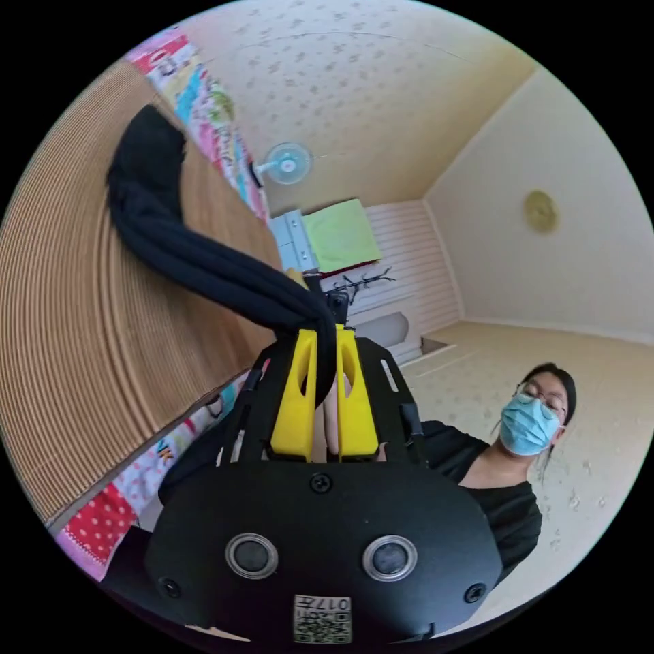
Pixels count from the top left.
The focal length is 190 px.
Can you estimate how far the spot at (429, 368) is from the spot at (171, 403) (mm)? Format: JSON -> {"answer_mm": 1853}
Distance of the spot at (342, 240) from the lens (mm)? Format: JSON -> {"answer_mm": 2219}
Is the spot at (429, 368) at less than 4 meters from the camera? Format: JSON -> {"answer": true}
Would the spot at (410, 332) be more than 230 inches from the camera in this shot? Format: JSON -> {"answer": false}
